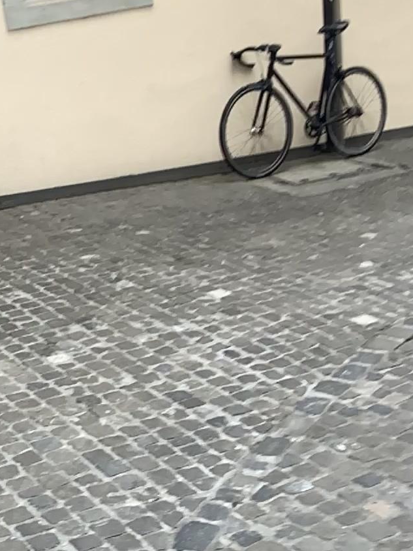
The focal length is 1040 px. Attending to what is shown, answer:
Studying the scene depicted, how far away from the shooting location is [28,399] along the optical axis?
4007 mm

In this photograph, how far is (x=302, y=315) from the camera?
190 inches

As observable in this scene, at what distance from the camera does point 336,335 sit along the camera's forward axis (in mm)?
4573

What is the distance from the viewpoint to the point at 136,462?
347 cm

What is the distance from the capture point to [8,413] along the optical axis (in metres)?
3.88

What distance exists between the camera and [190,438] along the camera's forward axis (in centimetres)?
364
